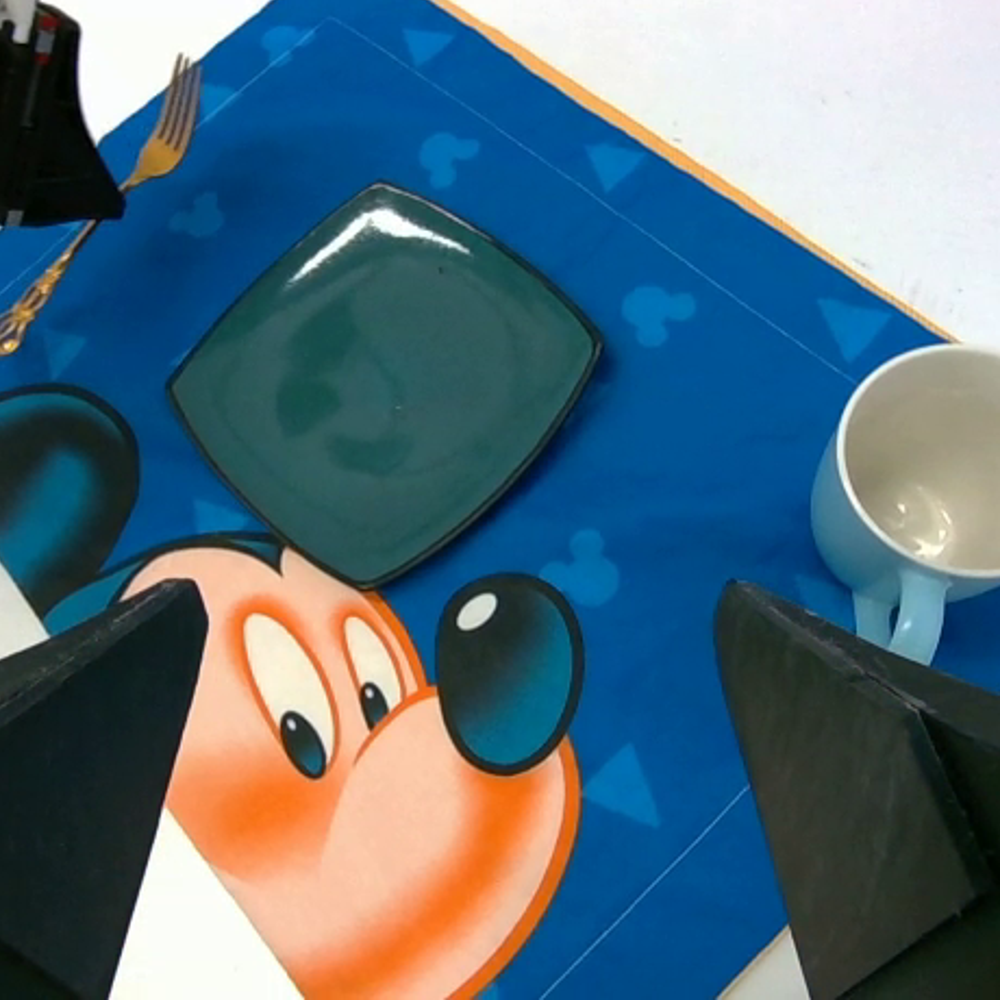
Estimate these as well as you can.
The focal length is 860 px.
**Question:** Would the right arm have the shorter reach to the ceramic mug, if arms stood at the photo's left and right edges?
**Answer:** Yes.

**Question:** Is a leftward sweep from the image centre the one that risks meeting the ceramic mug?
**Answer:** No.

